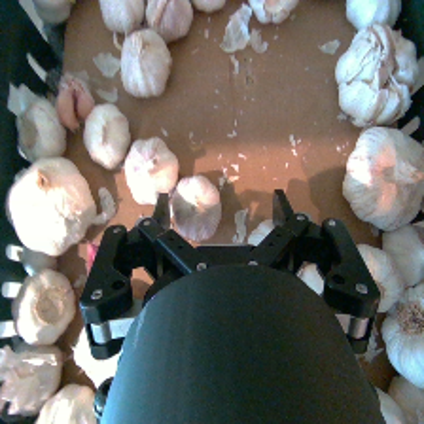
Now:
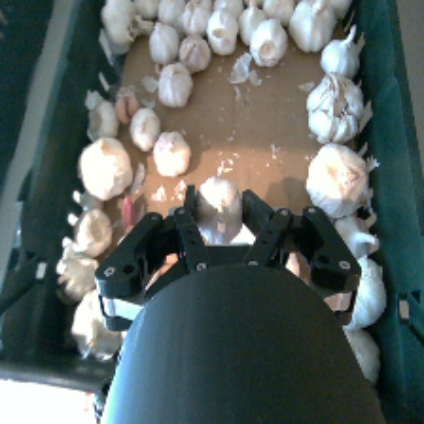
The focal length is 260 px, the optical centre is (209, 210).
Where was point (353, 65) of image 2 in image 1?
[395, 9]
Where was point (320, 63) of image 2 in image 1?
[348, 10]
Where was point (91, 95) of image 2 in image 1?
[17, 92]
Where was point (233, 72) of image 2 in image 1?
[227, 36]
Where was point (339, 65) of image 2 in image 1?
[377, 11]
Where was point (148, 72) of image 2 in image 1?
[103, 47]
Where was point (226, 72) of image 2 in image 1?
[216, 37]
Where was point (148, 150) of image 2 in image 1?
[115, 167]
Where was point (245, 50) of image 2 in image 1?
[241, 1]
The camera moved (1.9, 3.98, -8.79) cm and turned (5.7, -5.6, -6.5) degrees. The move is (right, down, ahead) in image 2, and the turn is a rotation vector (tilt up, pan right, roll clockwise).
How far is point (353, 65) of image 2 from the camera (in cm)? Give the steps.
Same point in image 1: (395, 9)
Lens distortion: too large to triangulate
Estimated depth ≈ 28.4 cm
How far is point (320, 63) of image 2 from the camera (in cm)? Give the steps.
Same point in image 1: (348, 10)
Lens distortion: too large to triangulate
Estimated depth ≈ 30.4 cm
